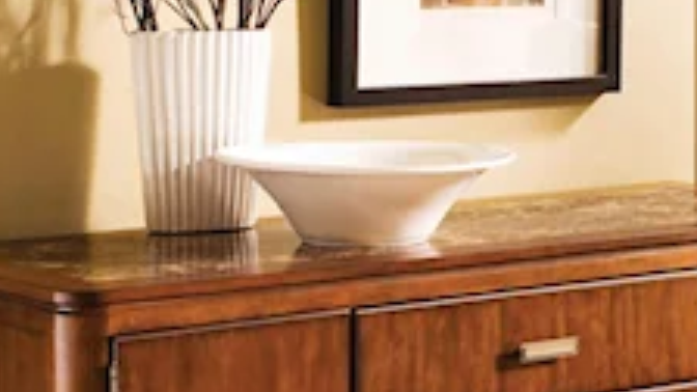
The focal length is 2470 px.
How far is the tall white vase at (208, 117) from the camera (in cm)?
301.6
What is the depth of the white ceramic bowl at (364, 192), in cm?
288.7
